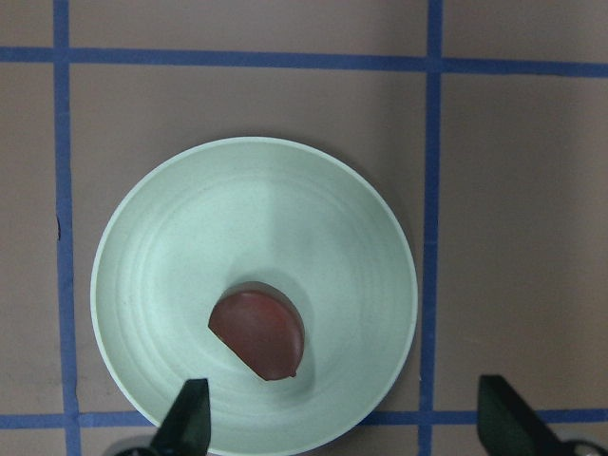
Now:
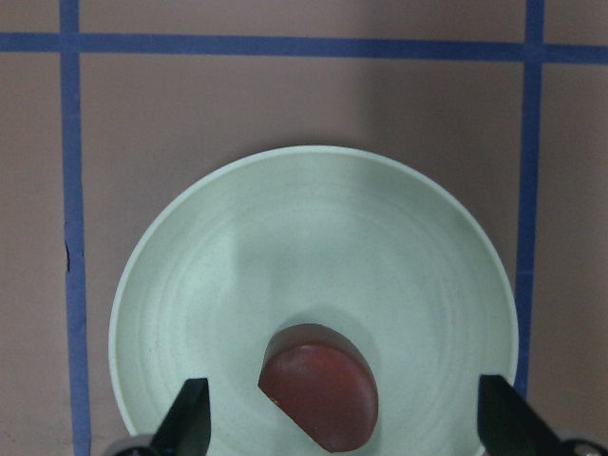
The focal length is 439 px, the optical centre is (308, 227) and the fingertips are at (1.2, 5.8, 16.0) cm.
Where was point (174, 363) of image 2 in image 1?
[145, 314]
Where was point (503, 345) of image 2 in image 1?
[408, 302]
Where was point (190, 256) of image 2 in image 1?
[157, 227]
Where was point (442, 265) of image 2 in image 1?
[361, 236]
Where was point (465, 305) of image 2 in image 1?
[379, 268]
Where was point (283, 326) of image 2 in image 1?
[233, 284]
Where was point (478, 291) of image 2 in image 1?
[388, 256]
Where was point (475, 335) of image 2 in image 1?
[388, 293]
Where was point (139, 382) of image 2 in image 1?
[115, 329]
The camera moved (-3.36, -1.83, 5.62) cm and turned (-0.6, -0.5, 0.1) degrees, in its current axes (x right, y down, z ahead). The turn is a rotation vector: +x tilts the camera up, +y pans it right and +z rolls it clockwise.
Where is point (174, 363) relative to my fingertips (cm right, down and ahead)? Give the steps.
Match in image 1: (145, 314)
Lens distortion: small
With the camera's turn undone = (145, 314) rotated by (0.6, 0.5, -0.1) degrees = (150, 309)
Shift in y = 309 - 363 = -54 px
Pixels from centre = 309 - 227 = 82 px
Depth = (focal length × move down - pixels from centre × move ahead) / shift = (439 × (-1.83) - 82 × 5.62) / (-54) = (-803.37 - 460.84) / (-54) = -1264.21 / (-54) = 23.4 cm
Right of the camera = (x - centre x) × depth / focal length = (174 - 308) × 23.4 / 439 = -7.1 cm
Down from the camera = (y - centre y) × depth / focal length = (363 - 227) × 23.4 / 439 = 7.2 cm
Offset = (right, down, depth) - fingertips = (-7.1, 7.2, 23.4) - (1.2, 5.8, 16.0) = (-8.3, 1.4, 7.4) cm
Between the fingers? no
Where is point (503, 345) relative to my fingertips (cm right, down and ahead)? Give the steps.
Match in image 1: (408, 302)
Lens distortion: small
With the camera's turn undone = (408, 302) rotated by (0.6, 0.5, -0.1) degrees = (412, 297)
Shift in x = 412 - 503 = -91 px
Pixels from centre = 412 - 308 = 104 px
Depth = (focal length × move right - pixels from centre × move ahead) / shift = (439 × (-3.36) - 104 × 5.62) / (-91) = (-1475.04 - 584.48) / (-91) = -2059.52 / (-91) = 22.6 cm
Right of the camera = (x - centre x) × depth / focal length = (503 - 308) × 22.6 / 439 = 10.0 cm
Down from the camera = (y - centre y) × depth / focal length = (345 - 227) × 22.6 / 439 = 6.1 cm
Offset = (right, down, depth) - fingertips = (10.0, 6.1, 22.6) - (1.2, 5.8, 16.0) = (8.8, 0.3, 6.6) cm
Between the fingers? no
